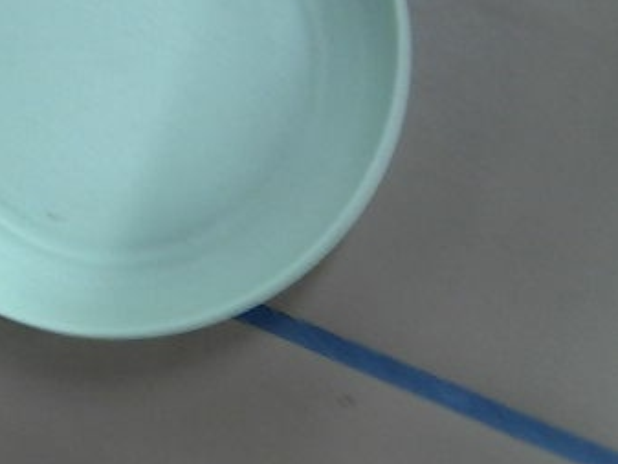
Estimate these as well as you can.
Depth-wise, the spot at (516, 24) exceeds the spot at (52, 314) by 57 millimeters.
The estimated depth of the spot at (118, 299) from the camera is 321 millimeters.
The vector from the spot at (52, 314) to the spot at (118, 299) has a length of 26 millimeters.
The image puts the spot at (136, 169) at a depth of 337 millimeters.
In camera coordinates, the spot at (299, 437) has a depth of 338 millimeters.
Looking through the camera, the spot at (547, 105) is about 367 millimeters away.
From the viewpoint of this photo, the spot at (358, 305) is 347 millimeters away.
